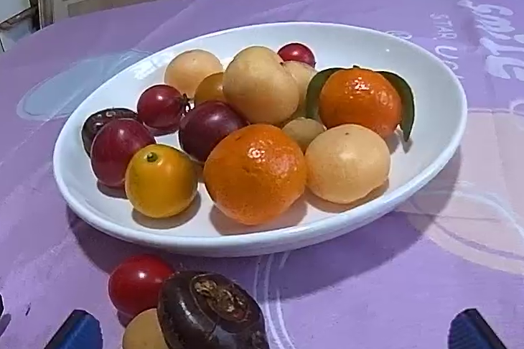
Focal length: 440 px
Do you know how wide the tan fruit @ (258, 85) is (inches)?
1.8 in
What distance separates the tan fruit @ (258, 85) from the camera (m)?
0.229 m
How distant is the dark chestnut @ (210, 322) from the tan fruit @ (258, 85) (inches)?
5.2 in
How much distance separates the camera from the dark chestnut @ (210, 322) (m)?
0.147 m
